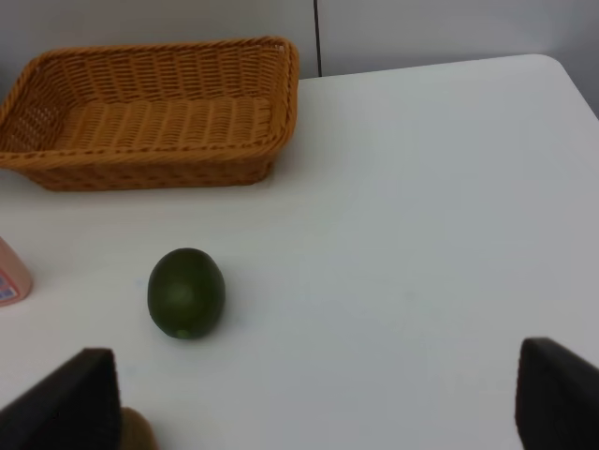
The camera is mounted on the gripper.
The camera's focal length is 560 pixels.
Question: Find out if the empty orange basket at x=151, y=116 is farther than 1000 millimeters from the camera
Answer: no

Question: Seen from the camera, which is farther off, the point at x=403, y=427 or the point at x=110, y=22?
Answer: the point at x=110, y=22

Question: How far would I have to move to get from the empty orange basket at x=151, y=116 to the point at x=403, y=427 in a straight line?
Answer: around 440 millimeters

Question: Find the real distance, not the image one, between the green avocado at x=185, y=292 and the point at x=110, y=22.
Answer: around 375 millimeters

Question: What distance separates the point at x=464, y=172 from the camera?
Answer: around 535 millimeters

Question: Is the green avocado at x=185, y=292 more remote from the camera than the point at x=316, y=262?
Answer: no

Question: What distance separates the point at x=464, y=172 from the point at x=344, y=271?
Answer: around 162 millimeters

